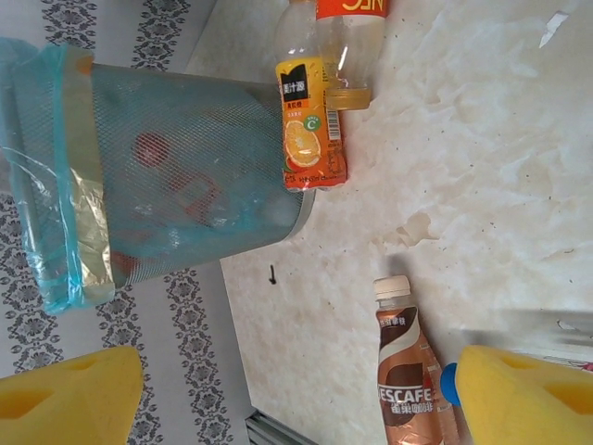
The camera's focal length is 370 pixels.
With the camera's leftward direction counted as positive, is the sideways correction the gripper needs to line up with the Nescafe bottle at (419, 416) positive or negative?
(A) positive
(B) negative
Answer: (B) negative
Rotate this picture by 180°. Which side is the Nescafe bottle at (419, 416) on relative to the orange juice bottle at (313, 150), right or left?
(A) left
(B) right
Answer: (A) left
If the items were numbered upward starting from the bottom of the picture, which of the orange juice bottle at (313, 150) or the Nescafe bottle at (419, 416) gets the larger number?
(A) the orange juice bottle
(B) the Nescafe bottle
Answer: (A) the orange juice bottle
